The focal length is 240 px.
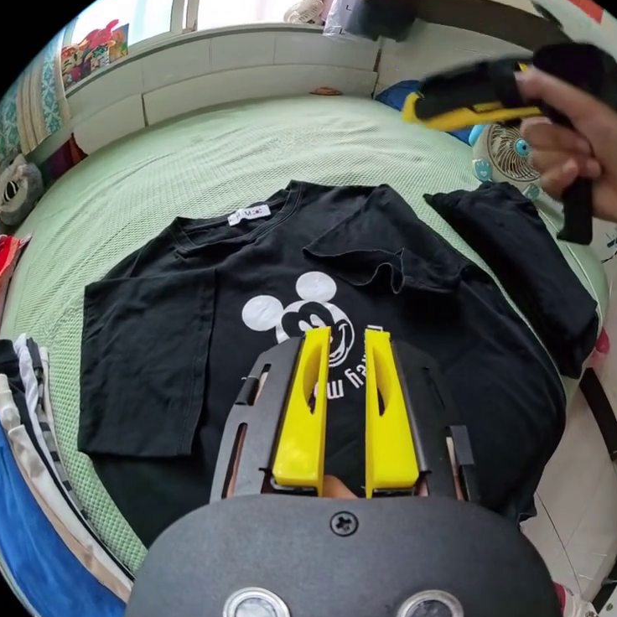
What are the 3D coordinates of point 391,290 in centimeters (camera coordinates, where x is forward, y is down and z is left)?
(29.8, -2.6, -10.7)

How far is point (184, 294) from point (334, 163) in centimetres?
41.0

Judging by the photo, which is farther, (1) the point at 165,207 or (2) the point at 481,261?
(1) the point at 165,207

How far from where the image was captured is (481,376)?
0.230 metres

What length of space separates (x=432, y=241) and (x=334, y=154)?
1.117 feet

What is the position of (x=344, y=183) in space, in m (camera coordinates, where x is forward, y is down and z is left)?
(0.434, -0.249, -0.061)

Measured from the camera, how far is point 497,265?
296 mm

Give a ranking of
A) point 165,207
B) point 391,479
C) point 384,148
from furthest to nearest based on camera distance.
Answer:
point 384,148, point 165,207, point 391,479

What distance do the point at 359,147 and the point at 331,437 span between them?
67.2 cm

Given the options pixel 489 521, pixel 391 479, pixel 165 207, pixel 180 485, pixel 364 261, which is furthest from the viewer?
pixel 165 207

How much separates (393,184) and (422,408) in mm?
490

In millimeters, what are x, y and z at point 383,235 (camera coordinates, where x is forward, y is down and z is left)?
(349, -116, -113)

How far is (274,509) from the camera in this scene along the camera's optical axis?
0.044m

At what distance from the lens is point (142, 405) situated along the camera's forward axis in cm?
21.6

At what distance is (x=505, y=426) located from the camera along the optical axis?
0.194 m

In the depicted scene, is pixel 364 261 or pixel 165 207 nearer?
pixel 364 261

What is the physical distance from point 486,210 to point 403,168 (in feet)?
0.830

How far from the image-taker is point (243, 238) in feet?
1.094

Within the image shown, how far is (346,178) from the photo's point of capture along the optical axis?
1.448 feet

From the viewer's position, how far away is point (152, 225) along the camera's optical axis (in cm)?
37.4

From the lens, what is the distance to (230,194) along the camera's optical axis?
16.20 inches

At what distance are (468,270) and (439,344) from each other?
0.144 meters
